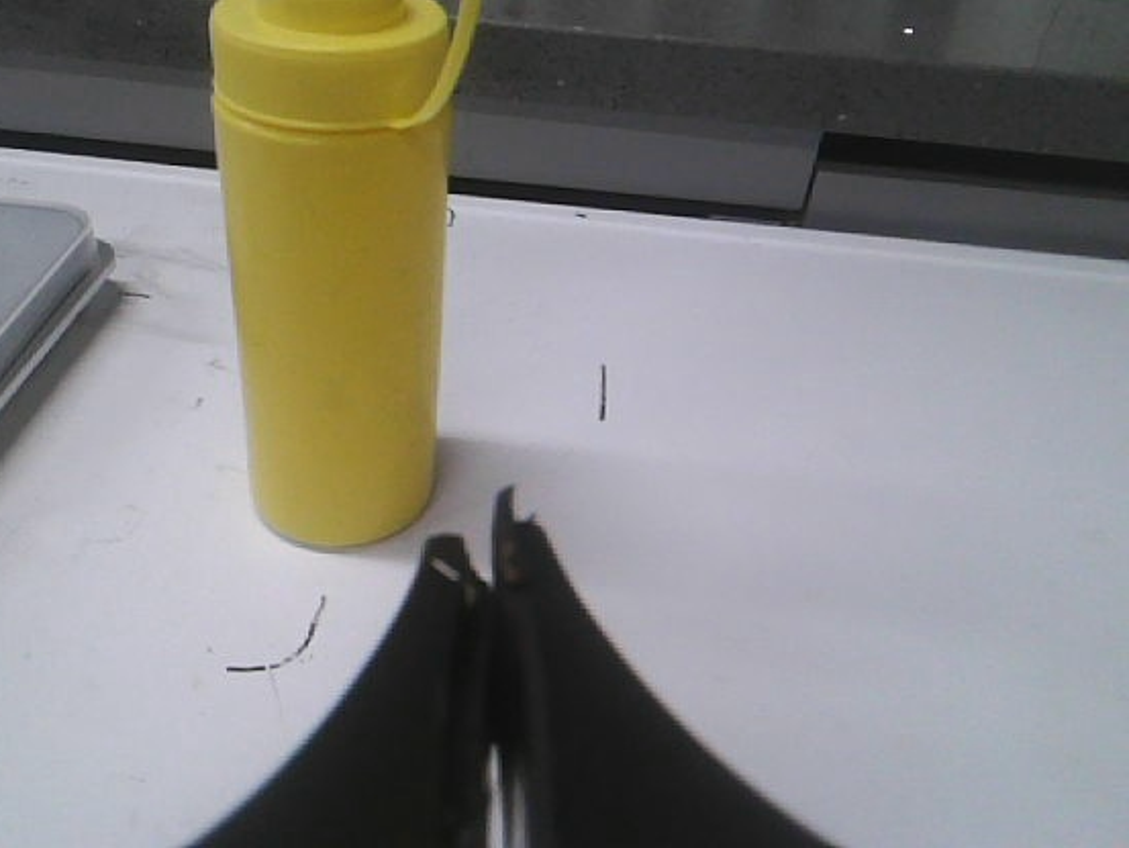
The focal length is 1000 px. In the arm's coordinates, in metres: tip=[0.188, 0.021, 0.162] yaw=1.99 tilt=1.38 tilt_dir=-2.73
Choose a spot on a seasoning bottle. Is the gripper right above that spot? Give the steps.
Seasoning bottle: pixel (335, 254)
Going straight down, the gripper lands: below the picture
Offset right in the picture ≈ -0.038 m
Offset up in the picture ≈ 0.151 m
Picture right, in the arm's axes = (cos(yaw), sin(yaw)) = (cos(1.99), sin(1.99)) = (-0.407, 0.913)
Picture up, in the arm's axes = (-sin(yaw), cos(yaw)) = (-0.913, -0.407)
Move = offset right × picture right + offset up × picture up = -0.038 × (-0.407, 0.913) + 0.151 × (-0.913, -0.407) = (-0.122, -0.096) m
New position = tip + move = (0.188, 0.021) + (-0.122, -0.096) = (0.066, -0.075) m
Distance to move = √((-0.122)² + (-0.096)²) = 0.155 m
Lined up (within 0.02 m)? 0.155 ≥ 0.02, so no
